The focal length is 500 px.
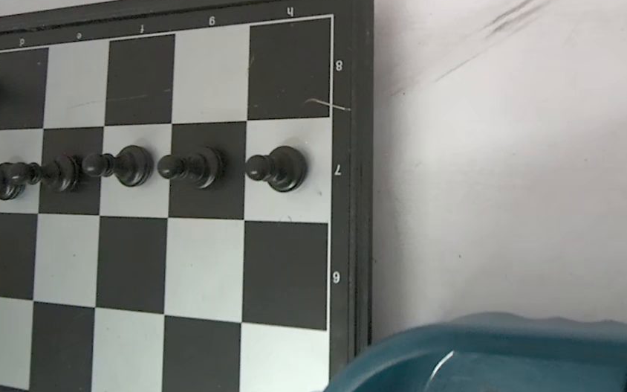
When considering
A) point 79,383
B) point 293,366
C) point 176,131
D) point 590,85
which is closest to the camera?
point 590,85

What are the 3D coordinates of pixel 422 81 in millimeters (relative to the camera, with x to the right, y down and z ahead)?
(42, -42, 186)

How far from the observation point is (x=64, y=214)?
0.242 meters

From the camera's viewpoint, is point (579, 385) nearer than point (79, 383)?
Yes

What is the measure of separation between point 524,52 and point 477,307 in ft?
0.290

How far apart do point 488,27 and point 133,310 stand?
6.92 inches

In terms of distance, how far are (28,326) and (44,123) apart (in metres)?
0.084

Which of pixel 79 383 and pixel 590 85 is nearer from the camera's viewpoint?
pixel 590 85

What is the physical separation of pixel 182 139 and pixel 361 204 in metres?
0.081

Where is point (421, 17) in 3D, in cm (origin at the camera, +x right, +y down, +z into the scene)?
(4.2, -6.5, 18.5)

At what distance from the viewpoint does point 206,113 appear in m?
0.207

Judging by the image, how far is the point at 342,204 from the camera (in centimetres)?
18.0

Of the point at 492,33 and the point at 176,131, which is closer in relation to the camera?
the point at 492,33

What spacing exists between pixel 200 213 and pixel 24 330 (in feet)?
0.343

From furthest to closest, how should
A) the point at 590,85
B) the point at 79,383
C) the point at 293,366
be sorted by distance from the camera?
the point at 79,383 > the point at 293,366 > the point at 590,85

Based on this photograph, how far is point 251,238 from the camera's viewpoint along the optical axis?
198mm

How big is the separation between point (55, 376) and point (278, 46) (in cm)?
16.4

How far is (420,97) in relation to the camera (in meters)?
0.186

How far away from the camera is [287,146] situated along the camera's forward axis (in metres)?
0.190

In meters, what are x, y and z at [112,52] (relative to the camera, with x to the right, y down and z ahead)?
(-0.085, -0.060, 0.230)

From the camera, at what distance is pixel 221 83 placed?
20.4cm

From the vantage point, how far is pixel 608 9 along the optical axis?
153mm

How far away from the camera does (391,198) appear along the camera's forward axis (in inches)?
7.58
